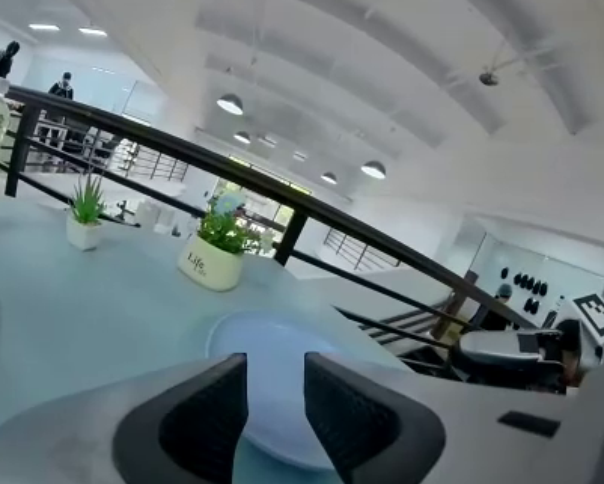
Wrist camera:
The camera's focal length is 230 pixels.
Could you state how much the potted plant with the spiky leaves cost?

The price of that plant cannot be determined from the photo.

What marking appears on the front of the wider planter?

Dark lettering reading "Life"

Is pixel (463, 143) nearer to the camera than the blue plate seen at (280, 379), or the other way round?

Of the blue plate seen at (280, 379) and pixel (463, 143), the shallower in depth is the blue plate seen at (280, 379).

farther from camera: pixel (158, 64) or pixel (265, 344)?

Out of pixel (158, 64) and pixel (265, 344), the one further from the camera is pixel (158, 64).

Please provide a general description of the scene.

A gripper with two dark fingers is positioned above a plate on a pale blue-green tabletop, with two potted plants nearby. Beyond the table, a dark railing overlooks a bright, white interior with hanging dome lamps. A few people are visible in the background.

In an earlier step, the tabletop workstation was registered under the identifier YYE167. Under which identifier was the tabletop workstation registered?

The tabletop workstation was registered under the identifier YYE167.

